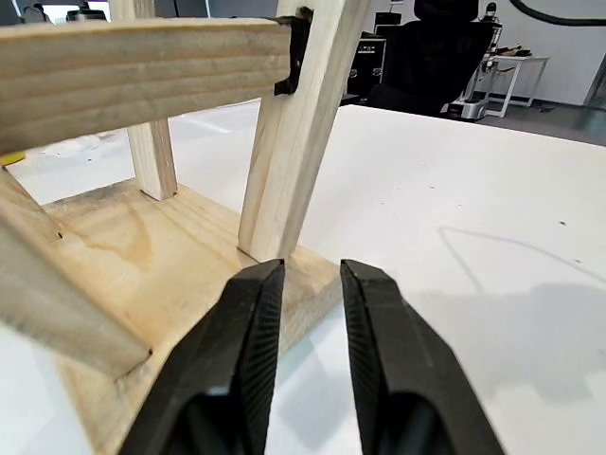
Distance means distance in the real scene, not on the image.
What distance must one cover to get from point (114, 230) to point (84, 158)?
300 millimetres

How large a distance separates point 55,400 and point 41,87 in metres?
0.143

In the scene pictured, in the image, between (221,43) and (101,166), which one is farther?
(101,166)

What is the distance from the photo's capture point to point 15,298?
7.6 centimetres

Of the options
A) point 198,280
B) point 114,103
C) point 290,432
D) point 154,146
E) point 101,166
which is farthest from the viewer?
point 101,166

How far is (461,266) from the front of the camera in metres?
0.219

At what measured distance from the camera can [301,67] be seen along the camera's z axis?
127 millimetres

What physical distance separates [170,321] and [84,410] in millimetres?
44

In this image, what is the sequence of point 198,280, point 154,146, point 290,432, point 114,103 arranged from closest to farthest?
point 114,103
point 290,432
point 198,280
point 154,146

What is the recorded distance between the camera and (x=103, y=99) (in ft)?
0.278

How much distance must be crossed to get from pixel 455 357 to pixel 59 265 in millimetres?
107

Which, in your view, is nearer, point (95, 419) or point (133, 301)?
point (95, 419)

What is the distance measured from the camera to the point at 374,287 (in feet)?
0.237

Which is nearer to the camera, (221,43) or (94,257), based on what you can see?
(221,43)

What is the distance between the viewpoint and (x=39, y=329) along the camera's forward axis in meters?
0.083

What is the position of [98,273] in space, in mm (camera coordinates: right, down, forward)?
(-127, 15, 172)

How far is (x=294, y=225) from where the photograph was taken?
0.164m

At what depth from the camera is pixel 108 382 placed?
11.5 centimetres

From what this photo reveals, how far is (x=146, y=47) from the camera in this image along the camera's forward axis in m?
0.087

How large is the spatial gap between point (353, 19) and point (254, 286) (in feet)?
0.385

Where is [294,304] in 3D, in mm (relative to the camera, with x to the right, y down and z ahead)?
(-8, 31, 154)

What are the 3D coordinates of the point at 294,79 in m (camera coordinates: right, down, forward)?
(-0.007, -0.076, 0.129)

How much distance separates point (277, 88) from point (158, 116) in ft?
0.182
